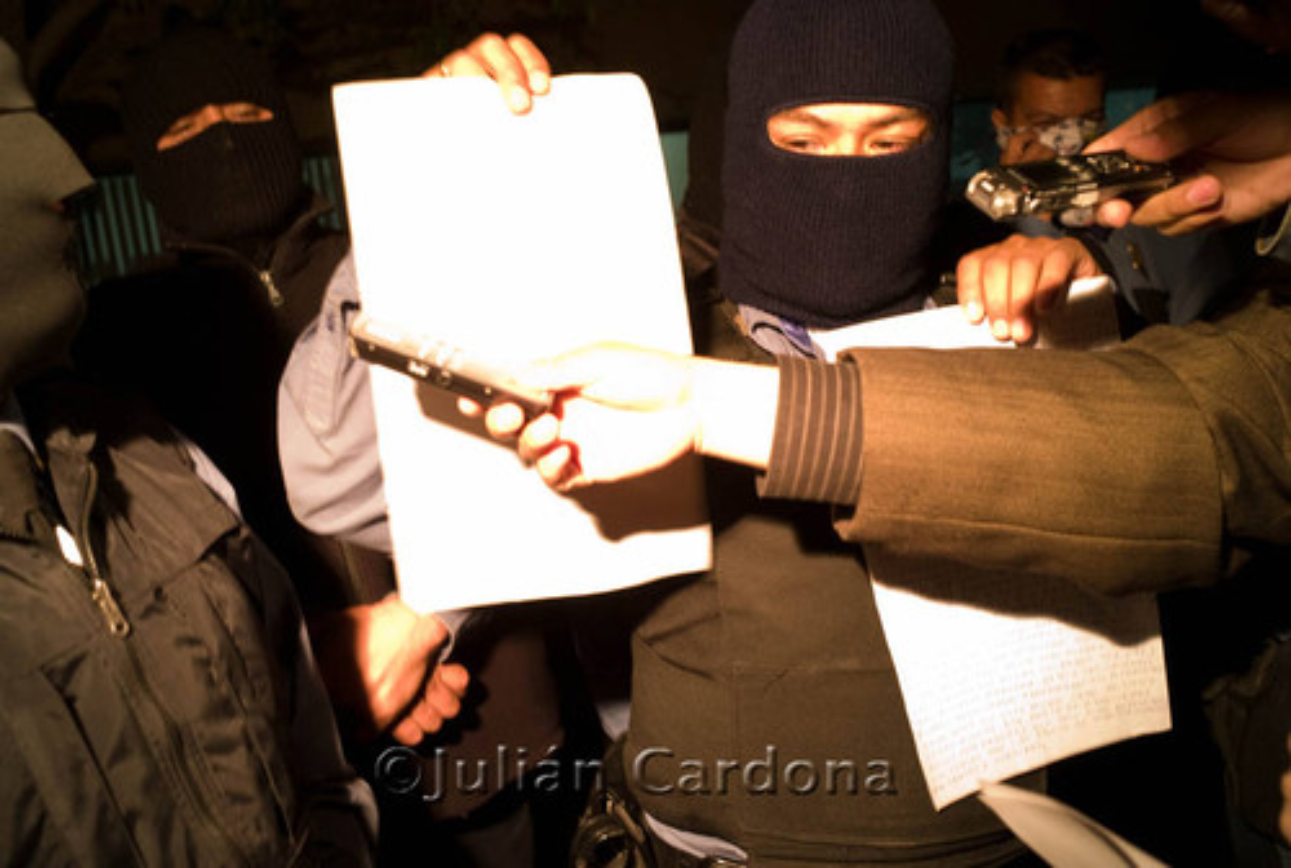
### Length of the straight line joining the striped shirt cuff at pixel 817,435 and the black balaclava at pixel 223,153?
roughly 0.941 m

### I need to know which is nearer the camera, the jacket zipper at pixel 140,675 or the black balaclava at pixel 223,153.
the jacket zipper

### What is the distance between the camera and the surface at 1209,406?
roughly 0.559 m

